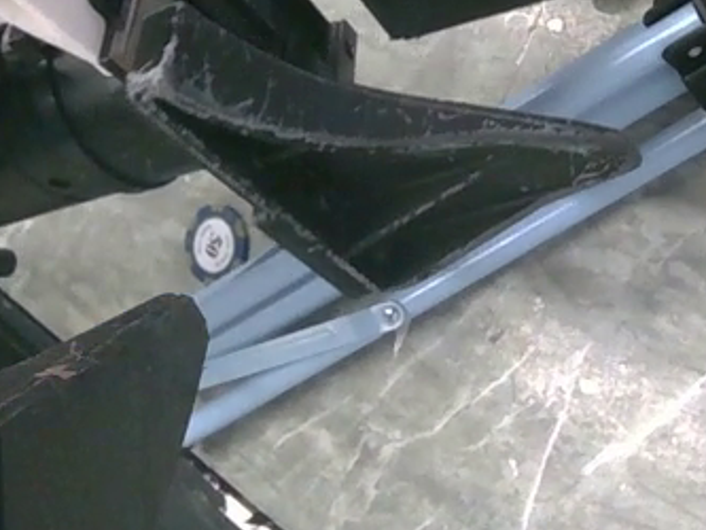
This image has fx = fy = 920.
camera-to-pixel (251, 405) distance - 42.0 centimetres.
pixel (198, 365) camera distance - 15.9 centimetres.
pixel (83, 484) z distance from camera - 11.7 centimetres.
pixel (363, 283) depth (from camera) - 24.8 centimetres.
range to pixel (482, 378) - 37.4 centimetres.
